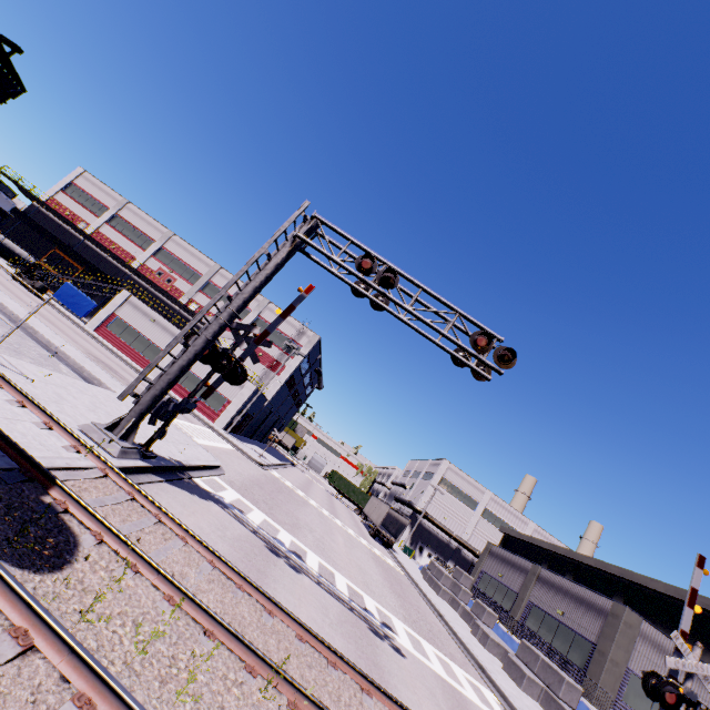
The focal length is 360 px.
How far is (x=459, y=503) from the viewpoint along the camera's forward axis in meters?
55.7

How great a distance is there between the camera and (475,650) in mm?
18656

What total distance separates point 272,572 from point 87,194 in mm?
57678

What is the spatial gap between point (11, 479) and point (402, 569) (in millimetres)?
32250

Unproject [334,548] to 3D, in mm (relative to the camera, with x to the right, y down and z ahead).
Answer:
(-1117, 10531, 19312)

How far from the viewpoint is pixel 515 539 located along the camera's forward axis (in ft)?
152

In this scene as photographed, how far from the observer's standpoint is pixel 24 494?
533 centimetres

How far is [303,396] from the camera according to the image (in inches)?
2463

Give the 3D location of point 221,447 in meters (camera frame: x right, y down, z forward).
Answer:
(-9.19, 6.37, 24.41)

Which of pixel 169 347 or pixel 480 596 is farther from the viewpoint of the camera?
pixel 480 596

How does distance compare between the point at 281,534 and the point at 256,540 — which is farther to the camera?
the point at 281,534

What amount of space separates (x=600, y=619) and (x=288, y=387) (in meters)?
37.3

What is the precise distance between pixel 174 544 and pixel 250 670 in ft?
9.74

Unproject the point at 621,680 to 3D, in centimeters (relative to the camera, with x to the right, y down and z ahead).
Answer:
(1369, 1671, 1822)

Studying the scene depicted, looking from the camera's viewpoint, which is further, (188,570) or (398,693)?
(398,693)

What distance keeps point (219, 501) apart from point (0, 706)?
1022cm

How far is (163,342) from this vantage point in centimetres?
3466

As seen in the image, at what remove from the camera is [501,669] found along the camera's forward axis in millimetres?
18969

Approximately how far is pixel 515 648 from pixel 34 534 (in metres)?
27.2

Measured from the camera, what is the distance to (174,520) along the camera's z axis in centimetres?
761

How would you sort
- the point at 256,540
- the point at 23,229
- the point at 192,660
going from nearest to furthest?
the point at 192,660 < the point at 256,540 < the point at 23,229

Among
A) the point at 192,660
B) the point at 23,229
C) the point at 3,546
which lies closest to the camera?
the point at 3,546

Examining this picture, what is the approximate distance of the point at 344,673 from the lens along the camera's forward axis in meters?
7.14
